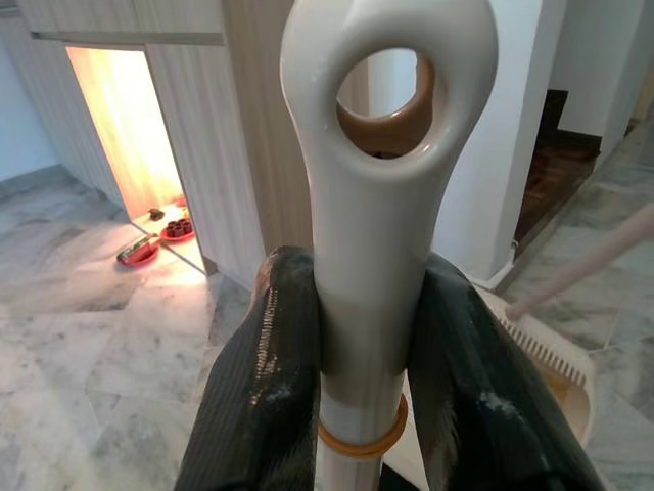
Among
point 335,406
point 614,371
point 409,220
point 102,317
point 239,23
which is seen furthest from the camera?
point 102,317

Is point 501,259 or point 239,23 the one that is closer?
point 239,23

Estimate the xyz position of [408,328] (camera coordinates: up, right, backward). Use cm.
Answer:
(-1.6, 1.5, -8.1)

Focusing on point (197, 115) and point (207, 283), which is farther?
point (207, 283)

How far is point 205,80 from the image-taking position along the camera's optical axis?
2.997 feet

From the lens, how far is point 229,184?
1.05 metres

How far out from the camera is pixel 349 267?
2.78 inches

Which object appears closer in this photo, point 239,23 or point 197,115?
point 239,23

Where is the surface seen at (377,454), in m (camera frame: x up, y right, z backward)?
(-0.054, 0.012, -0.107)

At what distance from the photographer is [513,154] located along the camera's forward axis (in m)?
0.95

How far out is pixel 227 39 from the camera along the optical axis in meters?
0.81

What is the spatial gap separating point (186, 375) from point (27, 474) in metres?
0.36

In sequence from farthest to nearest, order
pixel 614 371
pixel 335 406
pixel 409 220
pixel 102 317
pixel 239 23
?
pixel 102 317
pixel 614 371
pixel 239 23
pixel 335 406
pixel 409 220

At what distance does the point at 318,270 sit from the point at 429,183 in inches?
1.01

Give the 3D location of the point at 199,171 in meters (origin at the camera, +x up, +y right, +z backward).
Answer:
(0.197, -0.358, -1.131)

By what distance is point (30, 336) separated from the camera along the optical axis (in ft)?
4.08

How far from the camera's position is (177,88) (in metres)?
1.01

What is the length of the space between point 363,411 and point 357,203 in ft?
0.17

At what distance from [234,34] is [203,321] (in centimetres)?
79.0

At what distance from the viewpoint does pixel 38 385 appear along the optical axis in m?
1.08

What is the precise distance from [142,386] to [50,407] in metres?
0.22

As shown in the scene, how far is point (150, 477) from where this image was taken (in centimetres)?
86.2
